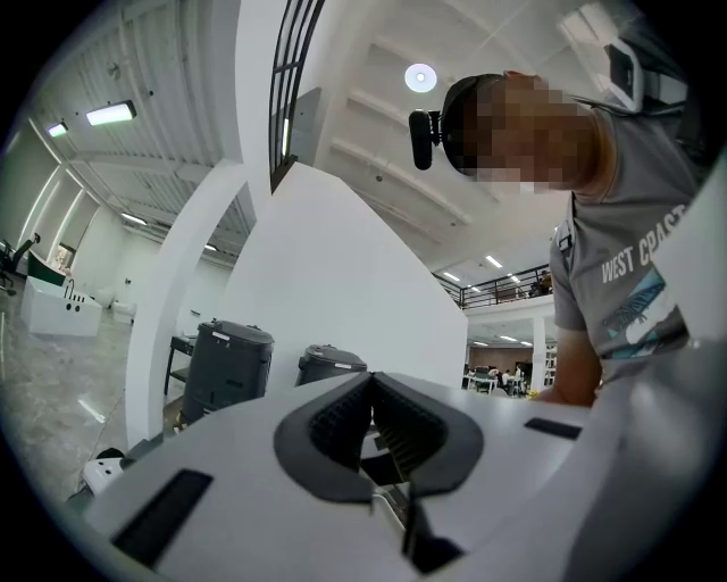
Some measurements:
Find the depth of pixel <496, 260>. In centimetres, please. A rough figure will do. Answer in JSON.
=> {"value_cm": 613}
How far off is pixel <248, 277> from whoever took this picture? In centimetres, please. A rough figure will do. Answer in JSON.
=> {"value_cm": 176}
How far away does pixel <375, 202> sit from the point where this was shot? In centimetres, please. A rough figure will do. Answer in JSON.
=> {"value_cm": 576}
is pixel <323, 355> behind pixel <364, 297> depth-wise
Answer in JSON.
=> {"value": false}
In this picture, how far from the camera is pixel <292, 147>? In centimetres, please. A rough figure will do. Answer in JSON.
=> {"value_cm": 414}
